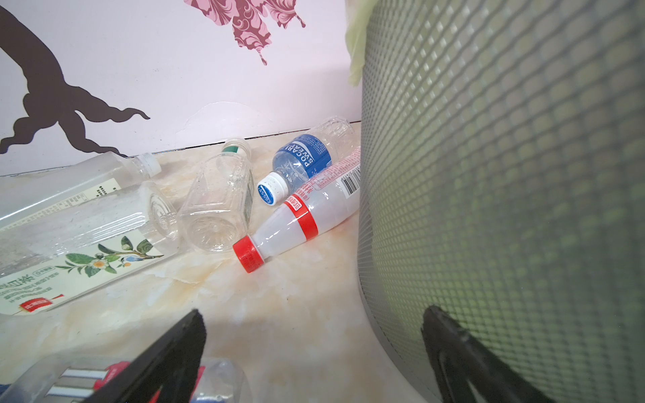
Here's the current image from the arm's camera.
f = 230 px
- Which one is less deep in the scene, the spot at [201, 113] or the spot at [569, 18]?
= spot at [569, 18]
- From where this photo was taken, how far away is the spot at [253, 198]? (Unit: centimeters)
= 29.7
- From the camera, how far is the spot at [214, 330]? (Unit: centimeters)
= 18.1
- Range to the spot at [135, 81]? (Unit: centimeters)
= 38.6
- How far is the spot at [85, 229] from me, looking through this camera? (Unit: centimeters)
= 17.9
